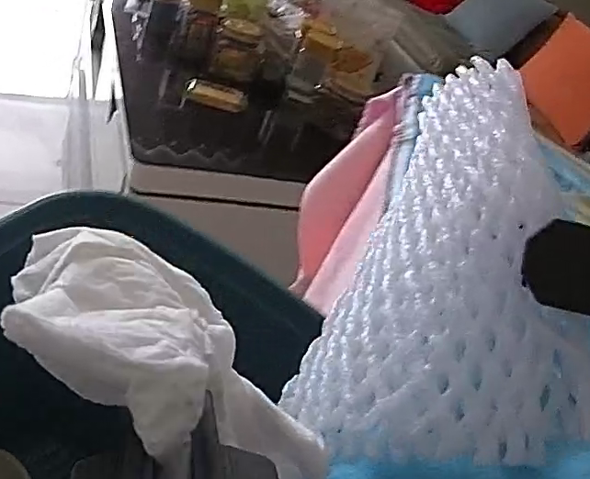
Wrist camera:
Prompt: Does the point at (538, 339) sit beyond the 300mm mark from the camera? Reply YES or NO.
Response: NO

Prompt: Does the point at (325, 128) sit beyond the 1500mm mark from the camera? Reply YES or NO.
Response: NO

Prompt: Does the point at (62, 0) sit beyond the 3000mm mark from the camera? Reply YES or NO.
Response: NO

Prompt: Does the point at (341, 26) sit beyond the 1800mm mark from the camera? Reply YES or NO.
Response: NO

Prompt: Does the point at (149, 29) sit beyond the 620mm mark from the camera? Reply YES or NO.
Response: YES

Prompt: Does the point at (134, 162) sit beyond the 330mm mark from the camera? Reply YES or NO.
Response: YES

